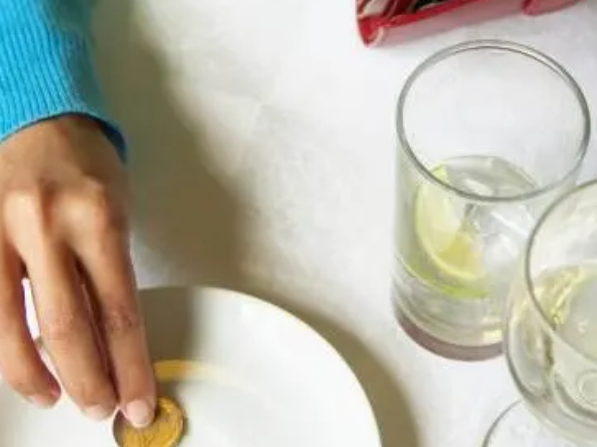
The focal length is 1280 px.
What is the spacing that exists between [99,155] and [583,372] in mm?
246

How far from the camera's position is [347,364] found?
56 cm

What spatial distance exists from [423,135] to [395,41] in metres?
0.10

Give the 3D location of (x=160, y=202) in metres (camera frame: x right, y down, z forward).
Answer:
(-0.06, -0.01, 0.61)

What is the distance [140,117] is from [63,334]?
14cm

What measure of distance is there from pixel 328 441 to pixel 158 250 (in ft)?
0.41

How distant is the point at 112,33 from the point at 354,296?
7.8 inches

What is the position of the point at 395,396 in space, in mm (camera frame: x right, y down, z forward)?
(42, 74, 554)

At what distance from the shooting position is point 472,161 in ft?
1.91

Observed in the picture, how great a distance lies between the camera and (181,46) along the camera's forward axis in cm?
65

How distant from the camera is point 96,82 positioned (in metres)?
0.62

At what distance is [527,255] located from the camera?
46 centimetres

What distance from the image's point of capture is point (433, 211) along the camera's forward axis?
1.75 ft

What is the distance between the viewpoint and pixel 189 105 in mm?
634

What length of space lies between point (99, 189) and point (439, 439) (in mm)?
180

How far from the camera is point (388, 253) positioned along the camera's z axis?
1.94ft

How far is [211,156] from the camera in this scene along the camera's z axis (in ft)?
2.03

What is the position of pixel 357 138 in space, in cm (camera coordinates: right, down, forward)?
(3, -4, 62)
